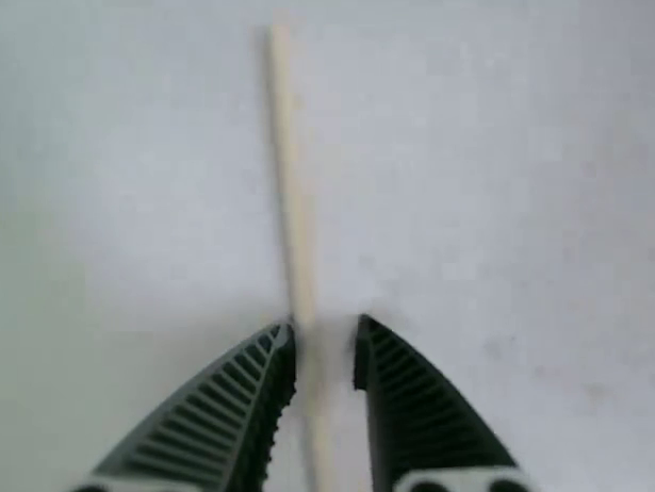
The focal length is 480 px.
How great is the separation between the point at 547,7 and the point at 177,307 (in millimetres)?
122

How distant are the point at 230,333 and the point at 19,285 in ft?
0.198

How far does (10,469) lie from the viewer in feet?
0.507

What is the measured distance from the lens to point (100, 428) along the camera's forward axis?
0.149 meters

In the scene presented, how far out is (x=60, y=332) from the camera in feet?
0.457

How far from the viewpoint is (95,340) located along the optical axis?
14.0 cm

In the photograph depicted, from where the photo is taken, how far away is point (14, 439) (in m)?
0.151

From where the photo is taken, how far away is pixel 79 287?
0.443 ft

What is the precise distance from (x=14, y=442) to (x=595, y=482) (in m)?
0.184

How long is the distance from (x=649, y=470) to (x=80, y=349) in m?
0.177

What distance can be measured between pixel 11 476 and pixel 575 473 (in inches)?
7.11

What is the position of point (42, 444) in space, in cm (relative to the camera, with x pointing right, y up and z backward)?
(-9.0, -6.3, -15.1)

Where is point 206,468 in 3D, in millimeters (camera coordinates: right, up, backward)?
(-21, -38, -82)

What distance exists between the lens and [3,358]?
0.464ft

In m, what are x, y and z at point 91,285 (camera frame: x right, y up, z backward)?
(-0.067, -0.011, -0.135)

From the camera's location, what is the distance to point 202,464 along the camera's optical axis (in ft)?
0.272

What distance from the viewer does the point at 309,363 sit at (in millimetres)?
146
